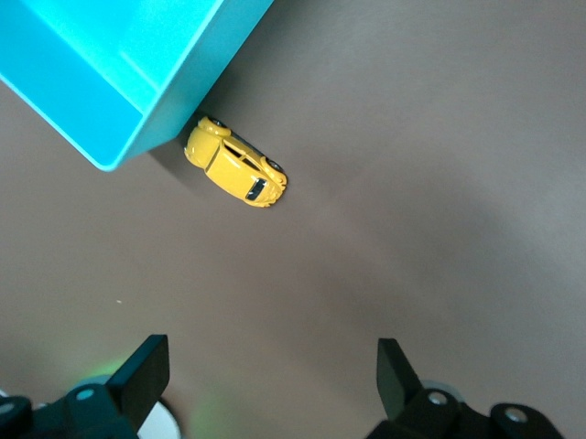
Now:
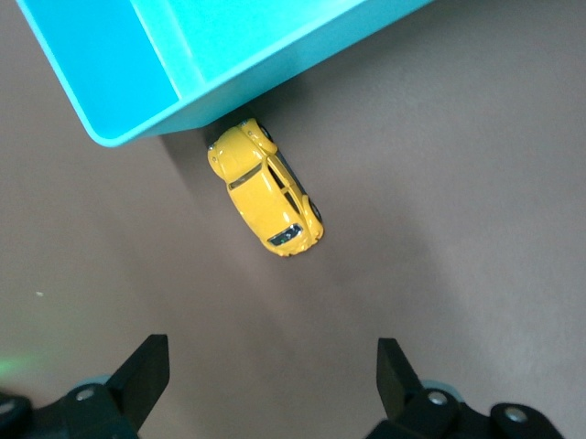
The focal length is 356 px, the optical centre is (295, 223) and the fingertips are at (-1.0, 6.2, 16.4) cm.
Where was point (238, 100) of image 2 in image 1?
[190, 104]
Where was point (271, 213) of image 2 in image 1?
[239, 177]
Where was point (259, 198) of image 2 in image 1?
[226, 170]
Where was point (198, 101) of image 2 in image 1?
[156, 112]
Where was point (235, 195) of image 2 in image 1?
[211, 174]
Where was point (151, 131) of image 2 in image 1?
[134, 148]
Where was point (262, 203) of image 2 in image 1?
[229, 173]
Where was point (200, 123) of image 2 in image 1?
[173, 134]
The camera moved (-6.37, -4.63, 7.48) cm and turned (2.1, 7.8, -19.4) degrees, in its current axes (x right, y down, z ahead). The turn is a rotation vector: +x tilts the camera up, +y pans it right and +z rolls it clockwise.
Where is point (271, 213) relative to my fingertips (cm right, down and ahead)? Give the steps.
Same point in image 1: (239, 177)
Lens distortion: small
With the camera's turn undone = (239, 177) rotated by (-2.1, -7.8, 19.4) degrees = (206, 164)
Shift in x = 206 − 271 = -65 px
Pixels from centre = 206 − 295 = -89 px
Depth = (focal length × move right − pixels from centre × move ahead) ÷ shift = (356 × (-6.37) − (-89) × 7.48) ÷ (-65) = (-2267.72 − (-665.72)) ÷ (-65) = -1602 ÷ (-65) = 24.6 cm
Right of the camera = (x − centre x) × depth ÷ focal length = (271 − 295) × 24.6 ÷ 356 = -1.7 cm
Down from the camera = (y − centre y) × depth ÷ focal length = (213 − 223) × 24.6 ÷ 356 = -0.7 cm
Offset = (right, down, depth) − fingertips = (-1.7, -0.7, 24.6) − (-1.0, 6.2, 16.4) = (-0.7, -6.9, 8.2) cm
Would the fingertips close on that exact spot? no
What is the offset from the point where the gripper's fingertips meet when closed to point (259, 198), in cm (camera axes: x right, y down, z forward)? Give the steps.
Same point in image 1: (226, 170)
Lens distortion: small
With the camera's turn undone = (226, 170) rotated by (-2.1, -7.8, 19.4) degrees = (196, 153)
Shift in x = 196 − 259 = -63 px
Pixels from centre = 196 − 295 = -99 px
Depth = (focal length × move right − pixels from centre × move ahead) ÷ shift = (356 × (-6.37) − (-99) × 7.48) ÷ (-63) = (-2267.72 − (-740.52)) ÷ (-63) = -1527.2 ÷ (-63) = 24.2 cm
Right of the camera = (x − centre x) × depth ÷ focal length = (259 − 295) × 24.2 ÷ 356 = -2.4 cm
Down from the camera = (y − centre y) × depth ÷ focal length = (198 − 223) × 24.2 ÷ 356 = -1.7 cm
Offset = (right, down, depth) − fingertips = (-2.4, -1.7, 24.2) − (-1.0, 6.2, 16.4) = (-1.4, -7.9, 7.8) cm
Would the fingertips close on that exact spot? no
